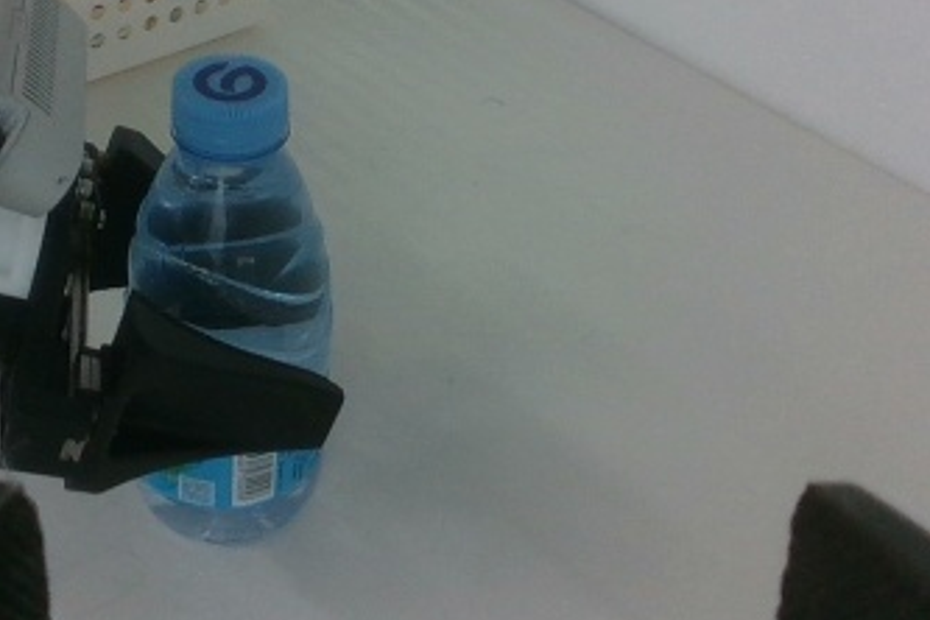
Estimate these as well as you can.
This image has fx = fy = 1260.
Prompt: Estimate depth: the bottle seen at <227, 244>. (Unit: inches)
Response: 13.4 inches.

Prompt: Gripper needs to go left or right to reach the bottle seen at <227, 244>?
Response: Left.

